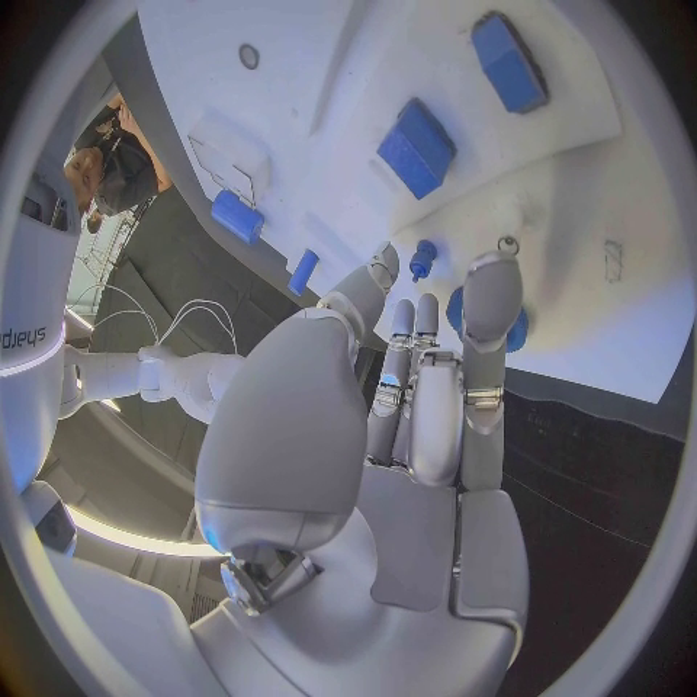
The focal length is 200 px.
Depth reading at point (434,221)? A rough figure will do. approx. 9 cm
what is distance of point (434,224) to the camera
A rough figure will do. approx. 9 cm
From this vantage point, how far off is point (192,433)? A rough figure will do. approx. 99 cm
Camera-to-point (373,173) range? A rough figure will do. approx. 8 cm
Work out how far point (188,272) is from the camera's viewpoint. A rough figure will do. approx. 95 cm
What's the length of the vector from point (373,173) to point (434,224)? A rough figure will do. approx. 4 cm
